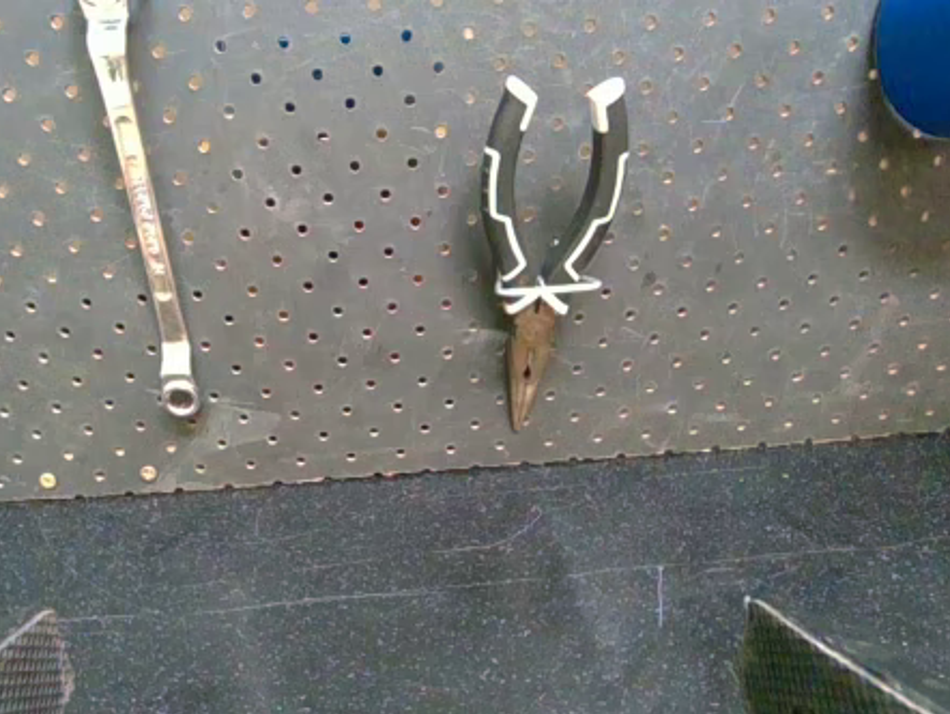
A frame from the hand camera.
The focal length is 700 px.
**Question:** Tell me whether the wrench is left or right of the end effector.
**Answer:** The answer is left.

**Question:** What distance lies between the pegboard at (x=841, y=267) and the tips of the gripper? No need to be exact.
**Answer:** roughly 0.34 m

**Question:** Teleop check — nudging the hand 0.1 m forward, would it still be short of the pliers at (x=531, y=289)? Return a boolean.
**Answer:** True

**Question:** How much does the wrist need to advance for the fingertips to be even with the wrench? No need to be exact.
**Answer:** The wrench is 0.23 m ahead.

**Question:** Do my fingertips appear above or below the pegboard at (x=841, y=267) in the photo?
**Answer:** In the photo, the fingertips are below the pegboard at (x=841, y=267).

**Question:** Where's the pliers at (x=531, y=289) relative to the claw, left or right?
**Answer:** For the pliers at (x=531, y=289), it's right.

